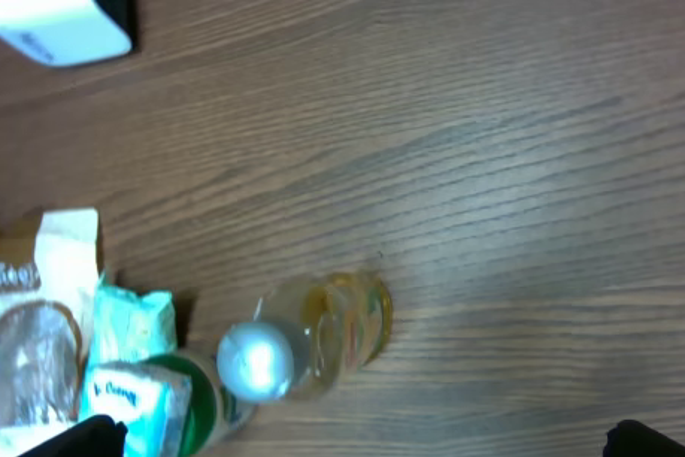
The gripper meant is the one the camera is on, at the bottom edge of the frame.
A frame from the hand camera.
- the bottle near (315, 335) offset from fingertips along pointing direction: 103 mm
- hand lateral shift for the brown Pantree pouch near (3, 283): left: 291 mm
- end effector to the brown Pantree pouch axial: 259 mm
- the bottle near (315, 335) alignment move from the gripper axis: left: 26 mm, down: 41 mm
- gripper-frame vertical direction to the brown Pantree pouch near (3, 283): down
